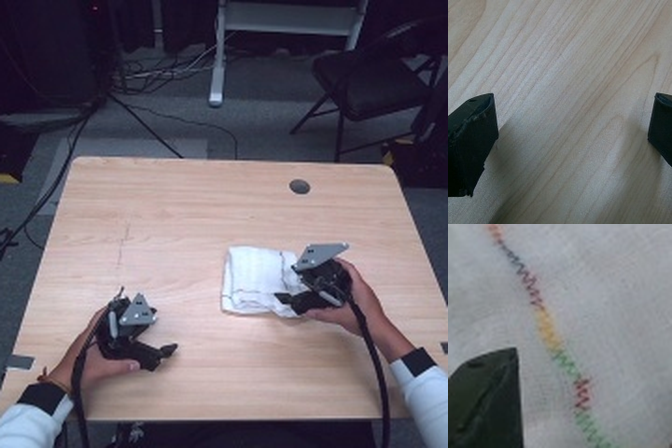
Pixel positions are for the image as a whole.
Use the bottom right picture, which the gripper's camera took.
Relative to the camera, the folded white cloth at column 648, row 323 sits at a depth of 14.7 cm.
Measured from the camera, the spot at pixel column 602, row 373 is 14.3 cm away.
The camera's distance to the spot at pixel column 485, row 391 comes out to 8.0 cm.
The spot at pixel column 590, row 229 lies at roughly 15.9 cm from the camera.
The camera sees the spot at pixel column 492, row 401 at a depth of 7.9 cm.
